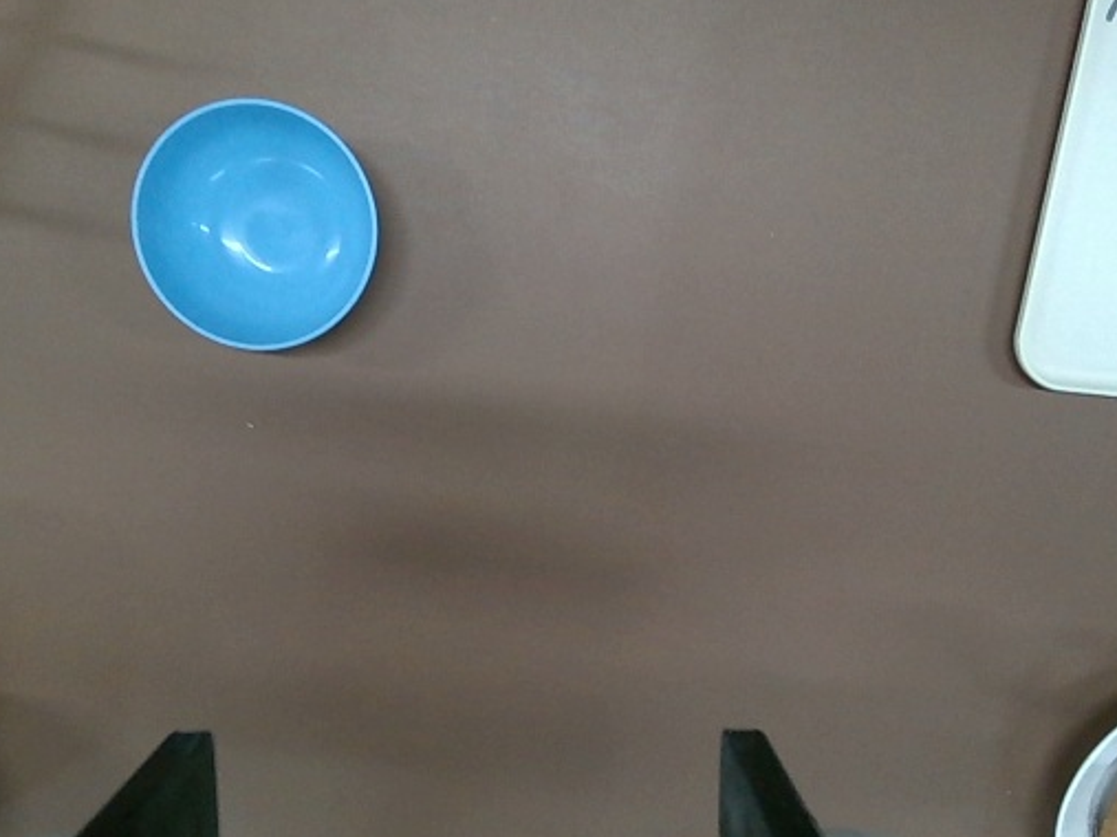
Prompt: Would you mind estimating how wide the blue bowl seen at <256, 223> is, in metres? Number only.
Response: 0.135

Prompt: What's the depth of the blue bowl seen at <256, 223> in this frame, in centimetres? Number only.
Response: 50.2

